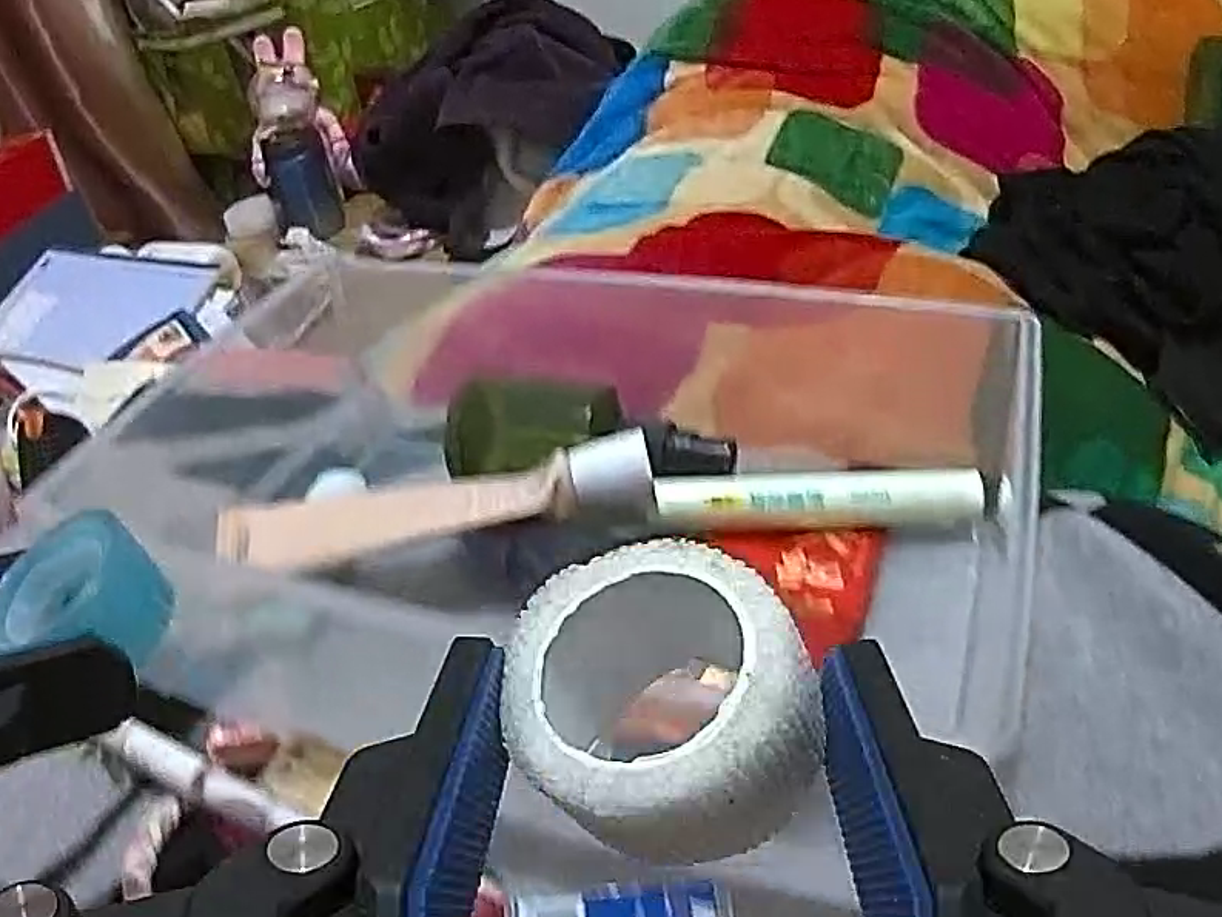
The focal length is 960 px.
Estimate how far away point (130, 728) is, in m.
0.235
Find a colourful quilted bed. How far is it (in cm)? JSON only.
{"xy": [1139, 60], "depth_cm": 71.5}
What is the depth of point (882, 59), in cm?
76.7
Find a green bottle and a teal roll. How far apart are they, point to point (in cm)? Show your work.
Green bottle: at (530, 423), depth ≈ 31.0 cm
Teal roll: at (76, 600), depth ≈ 14.5 cm
Difference in the image plane ≈ 7.0 cm
Depth difference = 31.0 − 14.5 = 16.5 cm
Total distance = √(difference in the image plane² + depth difference²) = √(7.0² + 16.5²) = 17.9 cm
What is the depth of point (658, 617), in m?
0.123
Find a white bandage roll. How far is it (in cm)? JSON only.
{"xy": [677, 800], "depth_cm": 10.0}
